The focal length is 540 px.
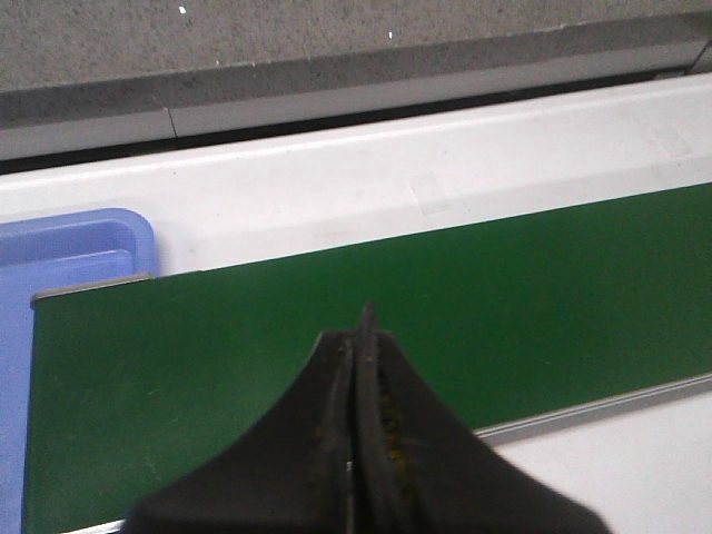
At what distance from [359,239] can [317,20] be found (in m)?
0.204

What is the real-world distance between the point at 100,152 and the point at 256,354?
0.292 metres

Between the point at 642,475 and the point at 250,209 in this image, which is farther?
the point at 250,209

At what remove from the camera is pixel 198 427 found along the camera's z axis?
0.330 meters

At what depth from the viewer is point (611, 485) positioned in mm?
381

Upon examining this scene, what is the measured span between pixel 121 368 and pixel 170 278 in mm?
67

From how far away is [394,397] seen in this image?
0.283 feet

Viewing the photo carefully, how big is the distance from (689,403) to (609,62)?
1.186 feet

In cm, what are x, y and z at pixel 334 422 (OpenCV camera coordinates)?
(-0.3, 2.6, 8.0)

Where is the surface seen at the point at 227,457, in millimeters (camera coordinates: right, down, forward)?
(-16, 27, 69)

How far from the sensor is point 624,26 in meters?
0.543

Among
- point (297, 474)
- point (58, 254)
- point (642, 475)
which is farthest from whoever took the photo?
point (58, 254)

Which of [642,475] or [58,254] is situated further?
[58,254]

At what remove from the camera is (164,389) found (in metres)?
0.340

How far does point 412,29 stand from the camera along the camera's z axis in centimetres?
50.1

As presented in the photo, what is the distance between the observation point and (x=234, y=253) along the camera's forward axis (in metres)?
0.472

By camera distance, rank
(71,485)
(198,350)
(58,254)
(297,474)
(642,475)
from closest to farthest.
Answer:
(297,474) < (71,485) < (198,350) < (642,475) < (58,254)

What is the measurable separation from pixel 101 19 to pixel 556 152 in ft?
1.462

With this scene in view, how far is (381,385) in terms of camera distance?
0.095 m

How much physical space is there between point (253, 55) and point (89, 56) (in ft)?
0.438

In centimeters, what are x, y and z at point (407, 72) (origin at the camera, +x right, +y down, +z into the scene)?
(4.8, -16.1, 51.9)

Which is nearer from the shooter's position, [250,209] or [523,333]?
[523,333]

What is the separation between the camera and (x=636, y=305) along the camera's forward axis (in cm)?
39.0
